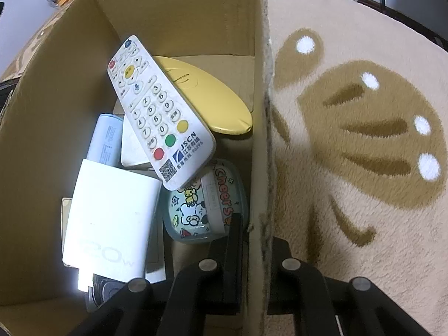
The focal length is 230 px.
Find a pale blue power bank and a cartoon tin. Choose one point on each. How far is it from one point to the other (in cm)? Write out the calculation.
Pale blue power bank: pixel (106, 141), depth ≈ 15.2 cm
Cartoon tin: pixel (207, 201), depth ≈ 13.9 cm
Difference across the image ≈ 9.4 cm
Depth difference = 15.2 − 13.9 = 1.3 cm
Total distance = √(difference across the image² + depth difference²) = √(9.4² + 1.3²) = 9.5 cm
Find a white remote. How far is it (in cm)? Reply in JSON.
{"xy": [159, 109], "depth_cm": 13.7}
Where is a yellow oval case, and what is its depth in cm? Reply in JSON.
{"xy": [207, 98], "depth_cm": 16.4}
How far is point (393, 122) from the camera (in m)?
0.188
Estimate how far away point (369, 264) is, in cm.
14.5
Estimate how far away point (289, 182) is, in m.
0.170
